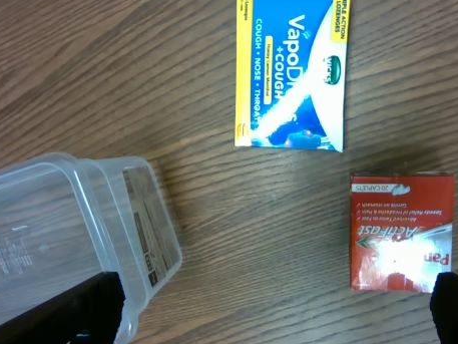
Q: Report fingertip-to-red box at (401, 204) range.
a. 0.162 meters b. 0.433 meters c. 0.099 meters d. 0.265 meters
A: a
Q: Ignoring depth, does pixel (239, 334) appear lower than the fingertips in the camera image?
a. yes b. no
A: a
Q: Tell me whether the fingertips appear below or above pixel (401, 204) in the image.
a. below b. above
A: a
